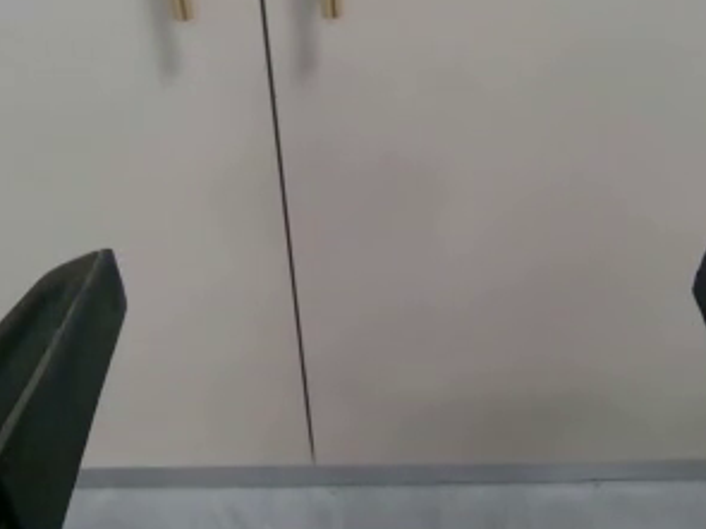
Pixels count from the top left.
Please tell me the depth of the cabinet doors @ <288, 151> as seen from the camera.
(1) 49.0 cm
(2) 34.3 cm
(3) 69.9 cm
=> 1
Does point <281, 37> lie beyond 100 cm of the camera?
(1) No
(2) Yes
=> 1
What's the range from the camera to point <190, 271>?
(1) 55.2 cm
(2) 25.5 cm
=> 1
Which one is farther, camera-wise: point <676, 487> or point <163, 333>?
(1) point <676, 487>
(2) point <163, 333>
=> 1
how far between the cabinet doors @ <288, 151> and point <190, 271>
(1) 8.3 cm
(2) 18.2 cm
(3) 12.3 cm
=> 3
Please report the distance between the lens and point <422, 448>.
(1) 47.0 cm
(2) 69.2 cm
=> 2
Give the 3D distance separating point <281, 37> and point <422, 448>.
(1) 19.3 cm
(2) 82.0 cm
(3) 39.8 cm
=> 3
